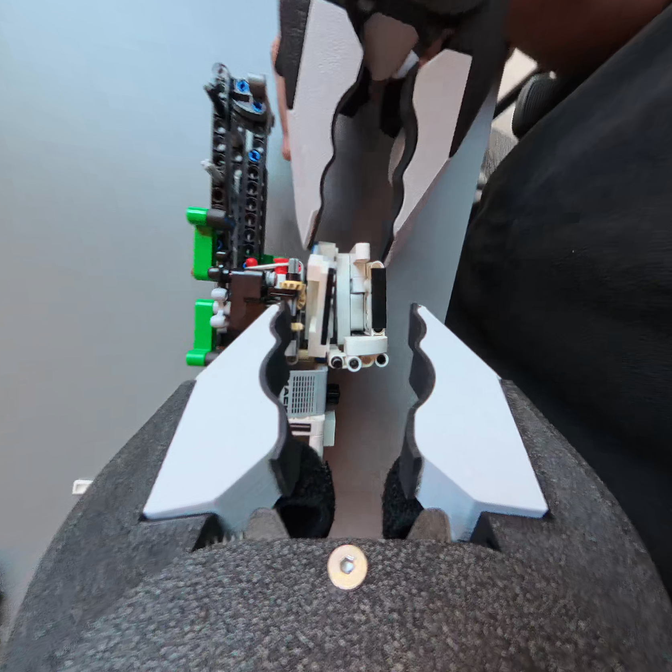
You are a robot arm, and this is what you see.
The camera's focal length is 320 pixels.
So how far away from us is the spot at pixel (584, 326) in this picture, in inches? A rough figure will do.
7 in
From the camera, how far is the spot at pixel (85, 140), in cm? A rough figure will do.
21 cm
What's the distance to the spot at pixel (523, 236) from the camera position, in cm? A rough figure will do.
23 cm
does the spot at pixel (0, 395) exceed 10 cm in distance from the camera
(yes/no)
Yes
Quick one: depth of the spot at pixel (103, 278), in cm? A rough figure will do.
21 cm
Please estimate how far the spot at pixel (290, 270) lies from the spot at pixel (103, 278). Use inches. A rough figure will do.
5 in
